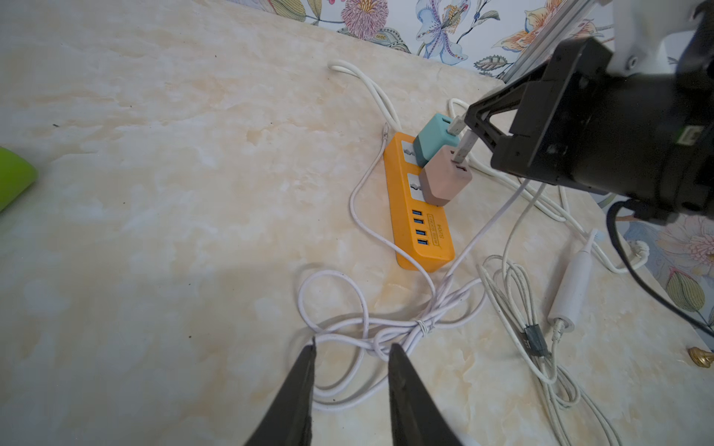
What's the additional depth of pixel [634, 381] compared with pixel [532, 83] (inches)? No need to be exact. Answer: 7 in
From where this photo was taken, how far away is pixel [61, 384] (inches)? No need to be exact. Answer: 5 in
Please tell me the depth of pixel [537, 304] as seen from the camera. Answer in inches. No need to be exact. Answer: 12 in
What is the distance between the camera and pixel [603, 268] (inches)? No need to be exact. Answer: 16 in
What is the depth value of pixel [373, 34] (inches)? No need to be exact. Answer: 20 in
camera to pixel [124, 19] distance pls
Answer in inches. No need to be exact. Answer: 11 in
